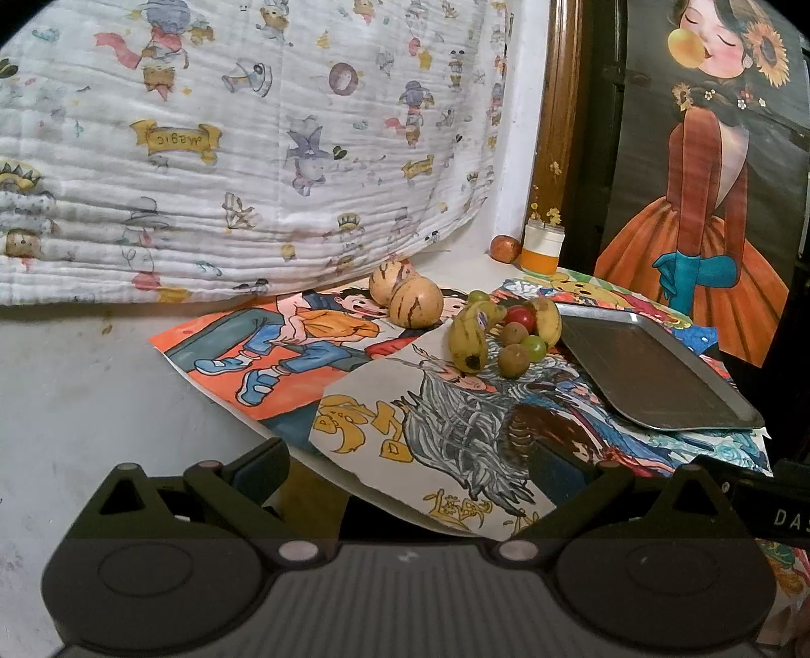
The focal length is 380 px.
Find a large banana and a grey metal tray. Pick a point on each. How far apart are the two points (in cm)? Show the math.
Large banana: at (471, 325), depth ≈ 30.6 cm
Grey metal tray: at (653, 380), depth ≈ 33.2 cm
Offset across the image ≈ 21.2 cm
Depth offset = 33.2 - 30.6 = 2.6 cm
Total distance = √(offset across the image² + depth offset²) = √(21.2² + 2.6²) = 21.4 cm
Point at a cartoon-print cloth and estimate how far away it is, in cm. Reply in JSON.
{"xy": [187, 149], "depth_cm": 20.4}
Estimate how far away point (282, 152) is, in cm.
27.3
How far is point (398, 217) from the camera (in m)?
0.45
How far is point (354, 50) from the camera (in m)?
0.27
